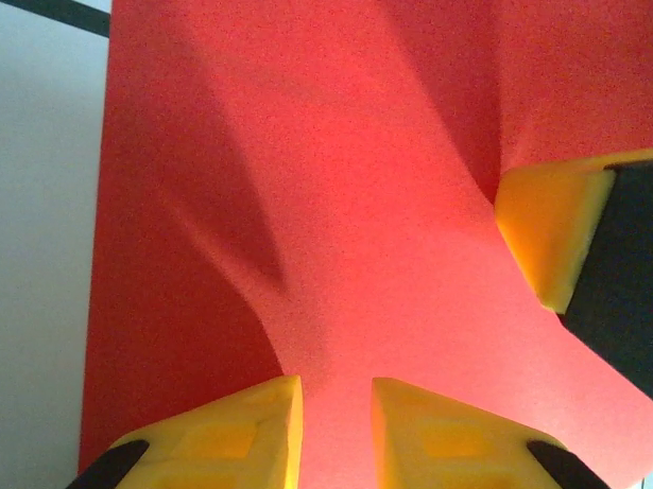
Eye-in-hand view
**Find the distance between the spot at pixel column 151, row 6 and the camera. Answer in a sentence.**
Looking through the camera, the spot at pixel column 151, row 6 is about 7.2 cm away.

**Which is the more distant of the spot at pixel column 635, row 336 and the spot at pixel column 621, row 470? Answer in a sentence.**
Between the spot at pixel column 635, row 336 and the spot at pixel column 621, row 470, the greater distance from the camera belongs to the spot at pixel column 621, row 470.

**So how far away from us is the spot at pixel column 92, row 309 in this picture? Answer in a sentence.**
Relative to the camera, the spot at pixel column 92, row 309 sits at a depth of 7.1 cm.

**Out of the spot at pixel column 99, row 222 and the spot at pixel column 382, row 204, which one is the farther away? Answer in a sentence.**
Out of the spot at pixel column 99, row 222 and the spot at pixel column 382, row 204, the one further from the camera is the spot at pixel column 382, row 204.

